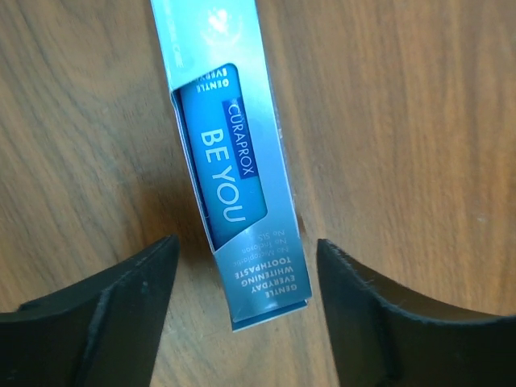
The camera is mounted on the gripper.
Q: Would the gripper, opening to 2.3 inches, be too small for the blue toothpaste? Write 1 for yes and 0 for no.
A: 0
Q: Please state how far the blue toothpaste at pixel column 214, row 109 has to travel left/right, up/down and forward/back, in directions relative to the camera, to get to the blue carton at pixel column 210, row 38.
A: left: 0.0 inches; up: 1.0 inches; back: 0.3 inches
